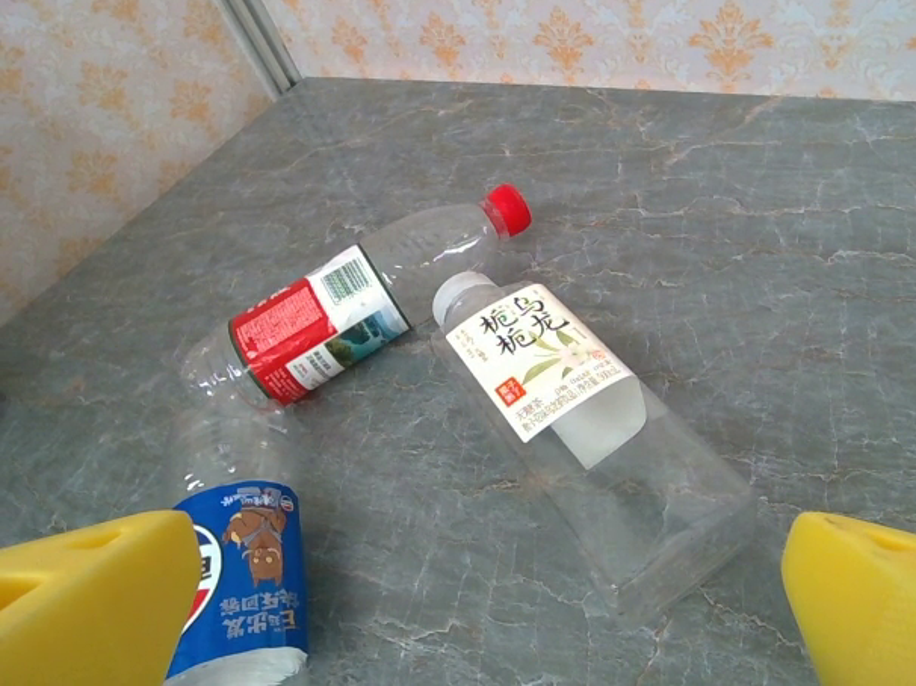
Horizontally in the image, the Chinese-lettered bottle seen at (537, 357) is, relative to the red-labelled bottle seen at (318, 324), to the right.
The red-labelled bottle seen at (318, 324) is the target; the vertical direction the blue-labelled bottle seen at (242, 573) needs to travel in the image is up.
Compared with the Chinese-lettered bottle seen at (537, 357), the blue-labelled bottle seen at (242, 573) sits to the left in the photo.
